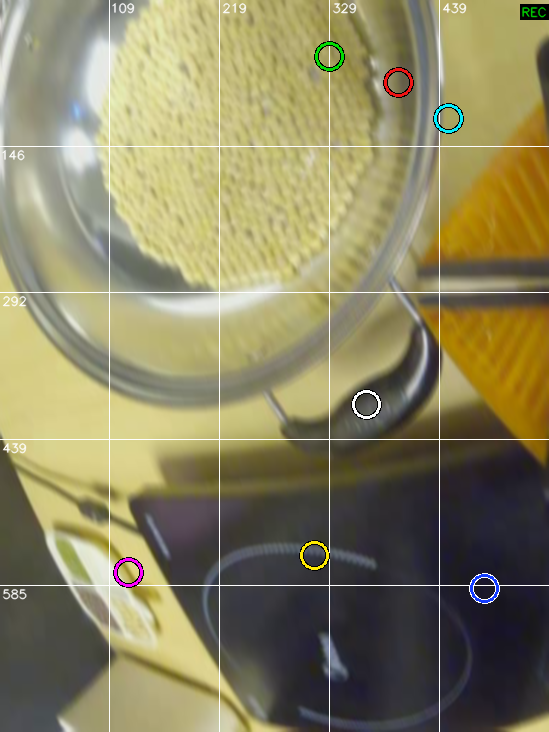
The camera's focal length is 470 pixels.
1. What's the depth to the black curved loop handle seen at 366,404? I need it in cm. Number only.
17.3
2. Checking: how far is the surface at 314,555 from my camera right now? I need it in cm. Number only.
23.4
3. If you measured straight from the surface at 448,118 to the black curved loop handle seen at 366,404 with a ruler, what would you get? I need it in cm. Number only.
13.3
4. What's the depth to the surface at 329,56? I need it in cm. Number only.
18.0
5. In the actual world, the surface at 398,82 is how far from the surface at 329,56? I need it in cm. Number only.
4.4
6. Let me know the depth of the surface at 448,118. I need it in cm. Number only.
17.4
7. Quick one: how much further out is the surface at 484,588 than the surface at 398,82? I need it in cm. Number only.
2.8
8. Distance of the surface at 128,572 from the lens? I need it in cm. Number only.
44.4
